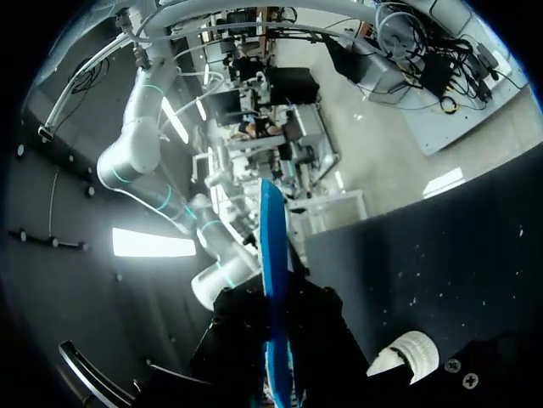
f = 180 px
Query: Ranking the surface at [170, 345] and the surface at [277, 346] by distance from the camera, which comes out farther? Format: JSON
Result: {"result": "surface at [170, 345]"}
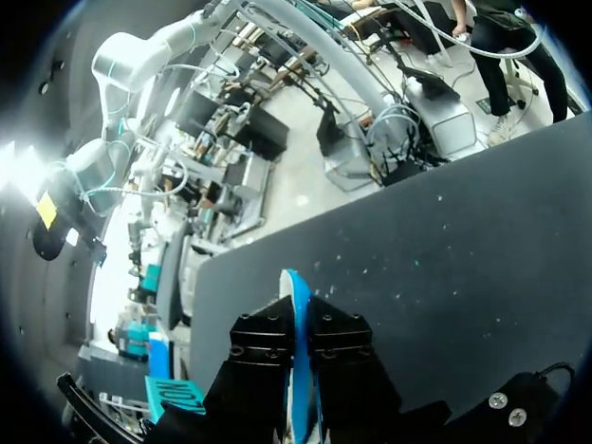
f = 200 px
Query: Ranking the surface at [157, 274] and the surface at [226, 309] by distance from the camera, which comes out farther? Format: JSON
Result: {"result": "surface at [157, 274]"}
